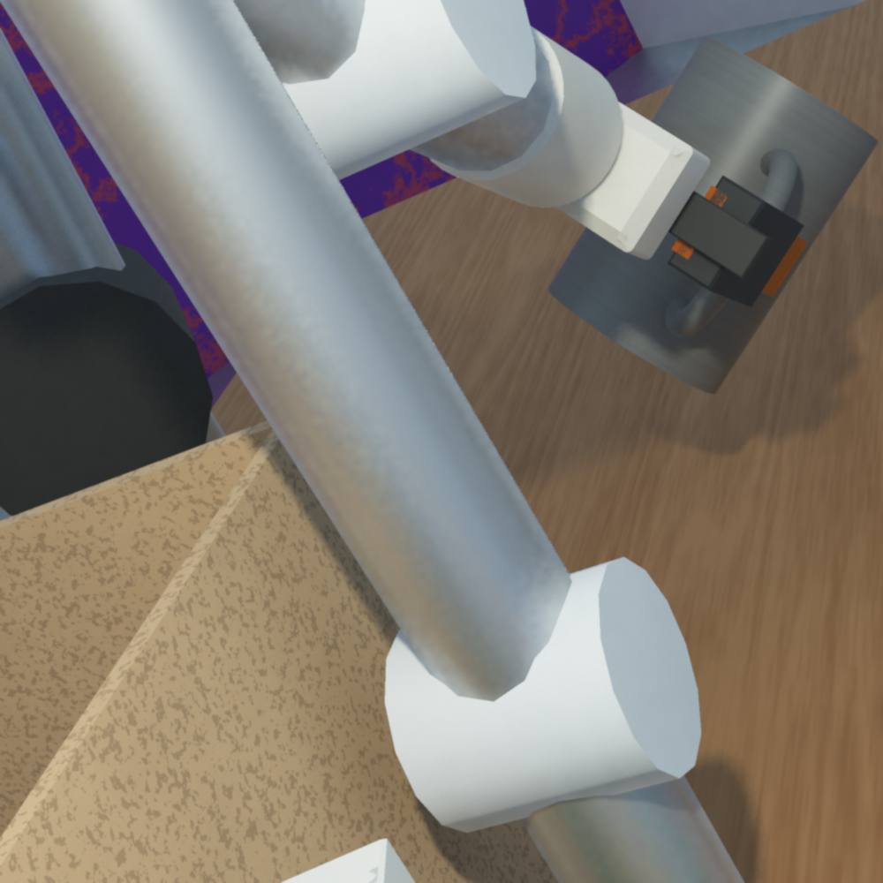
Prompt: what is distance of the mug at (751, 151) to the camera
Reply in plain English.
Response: From the lens, the mug at (751, 151) is about 0.708 meters away.

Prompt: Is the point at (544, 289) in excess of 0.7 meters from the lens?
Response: yes

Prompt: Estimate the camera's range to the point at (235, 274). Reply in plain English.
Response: From the lens, the point at (235, 274) is about 0.409 meters away.

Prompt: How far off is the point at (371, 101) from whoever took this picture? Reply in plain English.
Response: The estimated depth of the point at (371, 101) from the camera is 0.443 meters.

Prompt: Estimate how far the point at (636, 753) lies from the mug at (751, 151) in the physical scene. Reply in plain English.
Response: A straight line from the mug at (751, 151) to the point at (636, 753) would be 0.325 meters long.

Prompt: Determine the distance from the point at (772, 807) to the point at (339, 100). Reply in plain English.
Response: distance from the point at (772, 807) to the point at (339, 100) is roughly 0.314 meters

